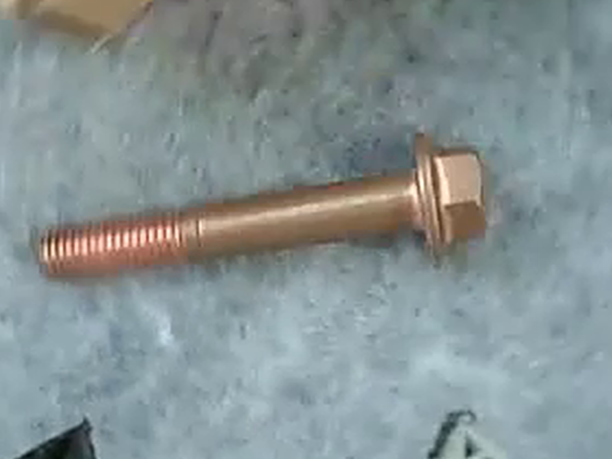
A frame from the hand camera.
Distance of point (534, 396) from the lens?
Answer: Depth: 17.2 centimeters.
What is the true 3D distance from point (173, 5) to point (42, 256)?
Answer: Roughly 4.9 centimeters in a straight line.
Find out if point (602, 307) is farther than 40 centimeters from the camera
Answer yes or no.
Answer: No
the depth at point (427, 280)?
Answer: The camera is 17.1 centimeters from point (427, 280).
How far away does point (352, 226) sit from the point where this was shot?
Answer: Depth: 16.6 centimeters.
